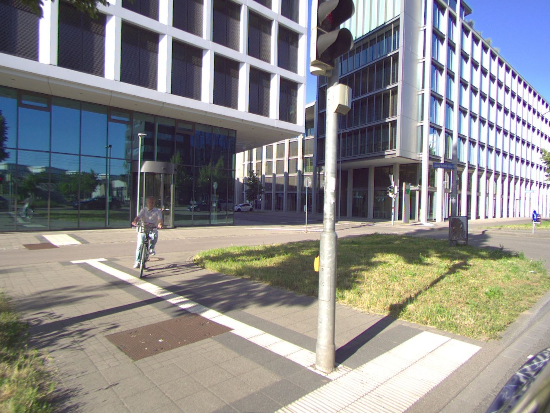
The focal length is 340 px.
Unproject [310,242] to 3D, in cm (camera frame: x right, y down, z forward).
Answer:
(140, 137, 1377)

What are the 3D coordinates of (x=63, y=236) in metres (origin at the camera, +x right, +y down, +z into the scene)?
(-8.67, 1.17, 13.41)

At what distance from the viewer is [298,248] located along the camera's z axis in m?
11.3

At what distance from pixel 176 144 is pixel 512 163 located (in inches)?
2364

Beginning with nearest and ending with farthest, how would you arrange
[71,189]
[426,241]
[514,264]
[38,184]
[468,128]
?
[514,264] < [426,241] < [38,184] < [71,189] < [468,128]

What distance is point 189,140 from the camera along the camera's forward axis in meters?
20.8

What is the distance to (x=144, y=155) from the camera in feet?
61.9

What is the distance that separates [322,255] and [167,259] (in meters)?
4.40

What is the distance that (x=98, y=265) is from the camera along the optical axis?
8.41m

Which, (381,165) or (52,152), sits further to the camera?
(381,165)

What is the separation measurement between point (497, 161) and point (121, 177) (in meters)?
55.9

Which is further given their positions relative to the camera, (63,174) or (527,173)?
(527,173)

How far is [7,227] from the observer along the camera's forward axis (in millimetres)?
14694

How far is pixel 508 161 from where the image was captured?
59.7m

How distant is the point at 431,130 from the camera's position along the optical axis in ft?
127

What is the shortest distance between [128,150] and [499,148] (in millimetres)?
57623

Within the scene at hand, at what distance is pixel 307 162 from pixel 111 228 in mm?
59795

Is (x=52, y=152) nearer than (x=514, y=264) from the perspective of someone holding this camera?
No

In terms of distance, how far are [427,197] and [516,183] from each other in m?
34.6

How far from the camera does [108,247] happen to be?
1161 cm

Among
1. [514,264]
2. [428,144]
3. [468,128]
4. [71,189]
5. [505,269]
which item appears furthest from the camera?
[468,128]

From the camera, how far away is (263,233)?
58.1ft

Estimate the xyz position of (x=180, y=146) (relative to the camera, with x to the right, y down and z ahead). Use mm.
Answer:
(-5760, -3505, 20375)
